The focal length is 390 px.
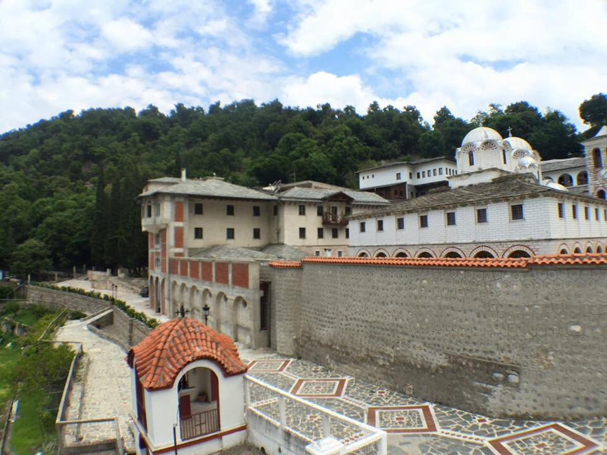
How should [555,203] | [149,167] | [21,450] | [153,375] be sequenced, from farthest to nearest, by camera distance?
[149,167]
[555,203]
[21,450]
[153,375]

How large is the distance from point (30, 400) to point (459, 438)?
21091mm

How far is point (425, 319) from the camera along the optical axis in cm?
1095

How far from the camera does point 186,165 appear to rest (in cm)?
6888

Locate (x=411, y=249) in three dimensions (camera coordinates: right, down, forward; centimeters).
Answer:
(640, 133, 2308)

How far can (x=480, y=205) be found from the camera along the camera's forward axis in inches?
777

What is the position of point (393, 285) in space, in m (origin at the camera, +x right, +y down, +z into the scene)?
(2.75, 1.77, 11.88)

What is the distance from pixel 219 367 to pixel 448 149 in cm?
6688

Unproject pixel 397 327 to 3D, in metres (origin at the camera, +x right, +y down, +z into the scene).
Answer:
(2.84, 3.01, 11.74)

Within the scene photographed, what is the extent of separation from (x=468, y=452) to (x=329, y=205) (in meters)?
27.7

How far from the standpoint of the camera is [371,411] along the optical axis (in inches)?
406

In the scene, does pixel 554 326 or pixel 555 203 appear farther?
pixel 555 203

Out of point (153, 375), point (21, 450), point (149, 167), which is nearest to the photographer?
point (153, 375)

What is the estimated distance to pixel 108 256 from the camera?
46375 millimetres

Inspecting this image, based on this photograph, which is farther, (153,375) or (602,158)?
(602,158)

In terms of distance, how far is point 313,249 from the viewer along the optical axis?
3356cm

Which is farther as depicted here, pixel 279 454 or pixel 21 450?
pixel 21 450

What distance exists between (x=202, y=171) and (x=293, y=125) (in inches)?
897

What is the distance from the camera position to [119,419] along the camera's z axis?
533 inches

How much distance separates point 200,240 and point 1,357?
1751 cm

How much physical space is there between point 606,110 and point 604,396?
6905 centimetres

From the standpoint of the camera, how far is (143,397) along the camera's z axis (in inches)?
347

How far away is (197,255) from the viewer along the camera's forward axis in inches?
1114
